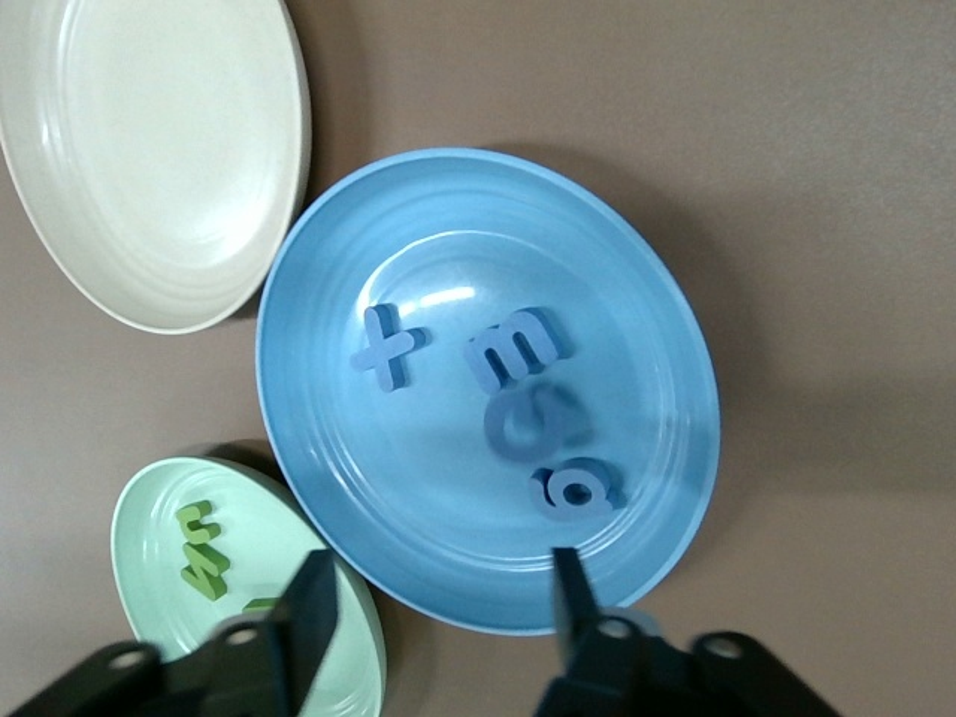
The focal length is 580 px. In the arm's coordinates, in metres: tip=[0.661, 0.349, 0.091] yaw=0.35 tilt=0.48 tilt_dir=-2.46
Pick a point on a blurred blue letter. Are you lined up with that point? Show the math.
Blurred blue letter: at (526, 424)
Spot straight below the gripper: (539, 460)
Offset right in the image ≈ -0.006 m
Offset up in the image ≈ 0.015 m
Image right, in the arm's axes = (cos(yaw), sin(yaw)) = (cos(0.35), sin(0.35)) = (0.939, 0.343)
Image up, in the arm's axes = (-sin(yaw), cos(yaw)) = (-0.343, 0.939)
Move = offset right * image right + offset up * image up = -0.006 * (0.939, 0.343) + 0.015 * (-0.343, 0.939) = (-0.011, 0.012) m
Target = tip + move = (0.661, 0.349) + (-0.011, 0.012) = (0.650, 0.361) m
Length of the move = sqrt((-0.011)^2 + 0.012^2) = 0.016 m
Lined up (within 0.02 m)? 0.016 < 0.02, so yes
